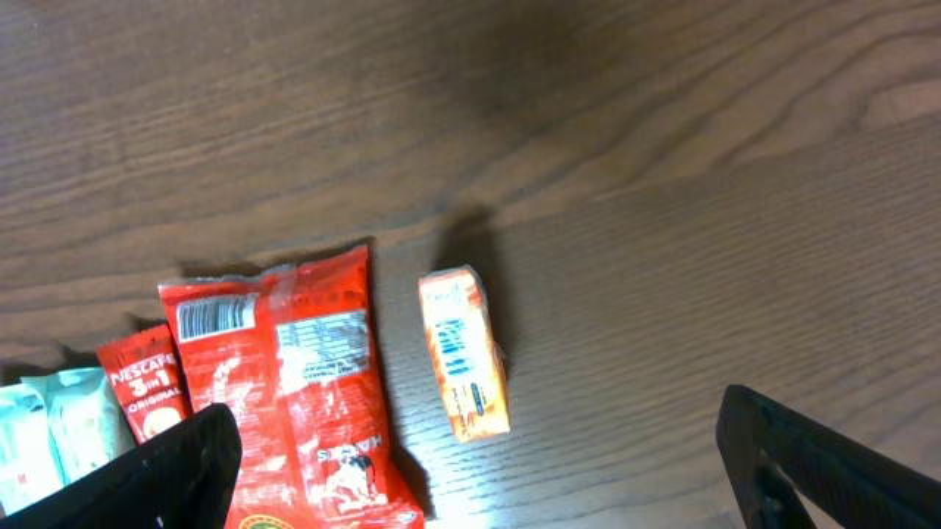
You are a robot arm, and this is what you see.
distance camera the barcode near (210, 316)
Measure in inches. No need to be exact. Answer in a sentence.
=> The range from the camera to the barcode near (210, 316) is 9 inches.
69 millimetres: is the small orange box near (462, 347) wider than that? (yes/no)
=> no
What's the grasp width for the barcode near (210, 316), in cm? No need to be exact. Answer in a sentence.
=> From the image, the width of the barcode near (210, 316) is estimated at 2 centimetres.
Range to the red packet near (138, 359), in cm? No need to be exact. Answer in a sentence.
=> The red packet near (138, 359) appears at a camera distance of 25 centimetres.
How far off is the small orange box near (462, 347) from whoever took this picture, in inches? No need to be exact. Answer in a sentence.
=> Looking through the camera, the small orange box near (462, 347) is about 8 inches away.
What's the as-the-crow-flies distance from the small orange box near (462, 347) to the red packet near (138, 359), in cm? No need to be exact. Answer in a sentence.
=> The real-world distance between the small orange box near (462, 347) and the red packet near (138, 359) is approximately 18 centimetres.
